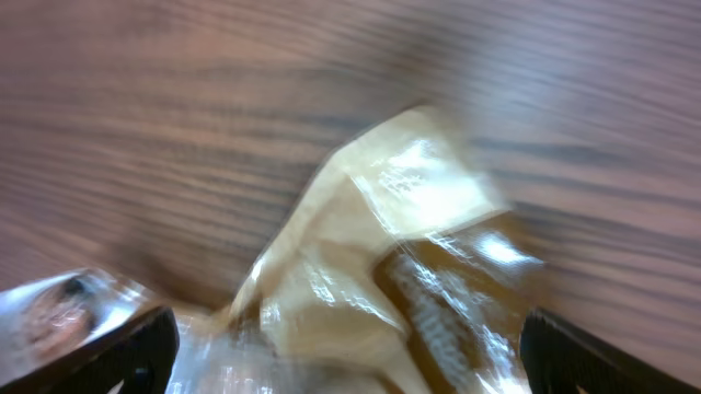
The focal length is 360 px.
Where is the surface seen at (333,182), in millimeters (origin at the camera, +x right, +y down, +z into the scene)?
(-6, -6, 156)

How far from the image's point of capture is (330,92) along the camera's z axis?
152 millimetres

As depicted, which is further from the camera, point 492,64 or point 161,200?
point 161,200

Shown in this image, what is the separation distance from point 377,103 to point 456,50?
0.04 m

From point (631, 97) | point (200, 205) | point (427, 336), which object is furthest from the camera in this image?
point (200, 205)

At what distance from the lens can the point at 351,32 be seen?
0.14m

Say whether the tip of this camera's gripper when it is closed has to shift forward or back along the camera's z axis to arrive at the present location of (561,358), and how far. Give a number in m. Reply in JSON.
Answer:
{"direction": "back", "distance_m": 0.018}

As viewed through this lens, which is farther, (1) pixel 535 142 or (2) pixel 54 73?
(2) pixel 54 73

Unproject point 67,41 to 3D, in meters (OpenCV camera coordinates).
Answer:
(-0.137, -0.075, 0.172)

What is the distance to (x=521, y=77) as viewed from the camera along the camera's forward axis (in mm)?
136

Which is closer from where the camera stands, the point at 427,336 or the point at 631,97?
the point at 631,97

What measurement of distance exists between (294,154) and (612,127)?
0.419 feet

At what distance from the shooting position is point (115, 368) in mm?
71

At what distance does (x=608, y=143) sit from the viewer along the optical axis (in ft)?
0.44

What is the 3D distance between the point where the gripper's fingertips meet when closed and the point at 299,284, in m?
0.07

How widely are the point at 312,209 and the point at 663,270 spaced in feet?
0.47

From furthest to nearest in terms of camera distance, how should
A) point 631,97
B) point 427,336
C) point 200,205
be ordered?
point 200,205 > point 427,336 > point 631,97

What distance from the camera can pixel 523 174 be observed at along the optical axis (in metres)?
0.14

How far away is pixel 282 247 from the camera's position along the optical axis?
16.4 cm

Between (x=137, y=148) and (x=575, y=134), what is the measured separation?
0.20 metres

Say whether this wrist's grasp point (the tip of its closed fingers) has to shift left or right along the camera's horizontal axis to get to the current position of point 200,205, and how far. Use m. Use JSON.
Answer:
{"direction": "left", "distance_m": 0.073}

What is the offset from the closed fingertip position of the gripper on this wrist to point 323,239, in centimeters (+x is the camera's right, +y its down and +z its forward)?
(-1.0, -1.6, 6.2)

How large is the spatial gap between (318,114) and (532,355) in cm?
11.7

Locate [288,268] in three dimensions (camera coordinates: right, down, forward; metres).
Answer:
(-0.027, 0.033, 0.162)

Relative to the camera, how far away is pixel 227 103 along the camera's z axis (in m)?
0.16

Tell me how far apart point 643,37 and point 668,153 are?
0.04m

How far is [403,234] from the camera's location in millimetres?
151
